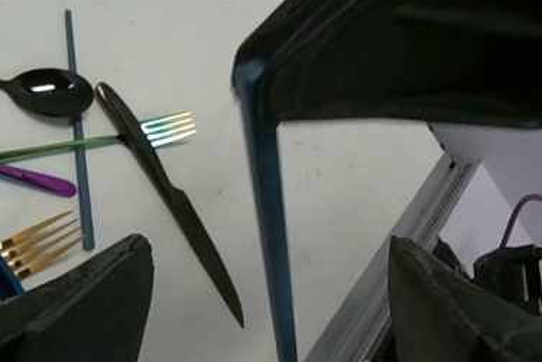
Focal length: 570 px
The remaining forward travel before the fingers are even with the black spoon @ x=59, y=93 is 218 mm.
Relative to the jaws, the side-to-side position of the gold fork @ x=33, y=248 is 159 mm to the left.
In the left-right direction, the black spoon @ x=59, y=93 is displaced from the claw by 156 mm to the left.
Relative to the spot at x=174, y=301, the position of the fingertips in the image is higher.
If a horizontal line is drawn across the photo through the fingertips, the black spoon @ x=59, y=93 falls above it.
